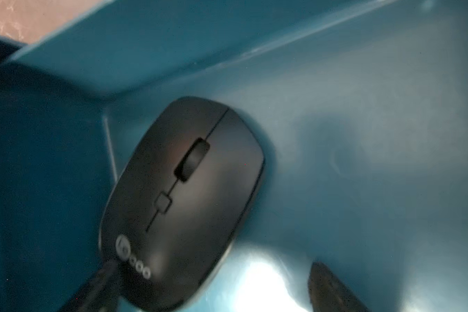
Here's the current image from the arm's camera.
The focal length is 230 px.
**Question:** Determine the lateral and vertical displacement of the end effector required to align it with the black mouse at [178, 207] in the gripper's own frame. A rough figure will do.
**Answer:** 19 mm to the left / 21 mm up

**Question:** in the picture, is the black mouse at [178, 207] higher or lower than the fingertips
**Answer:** higher

